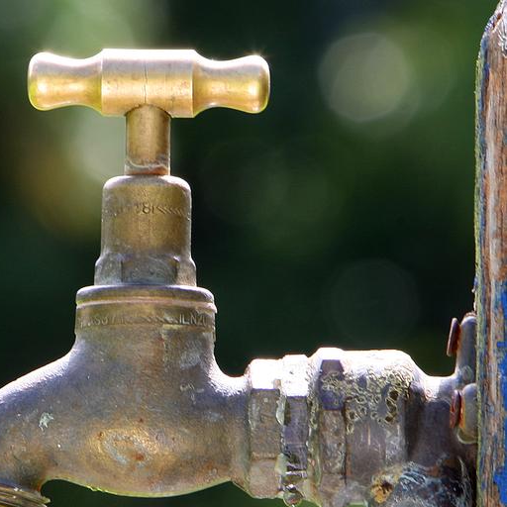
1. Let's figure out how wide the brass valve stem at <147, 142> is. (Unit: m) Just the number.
0.01
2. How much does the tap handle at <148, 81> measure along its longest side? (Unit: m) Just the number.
0.05
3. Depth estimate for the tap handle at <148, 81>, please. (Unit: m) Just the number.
0.46
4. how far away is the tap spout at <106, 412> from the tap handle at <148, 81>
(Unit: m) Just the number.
0.07
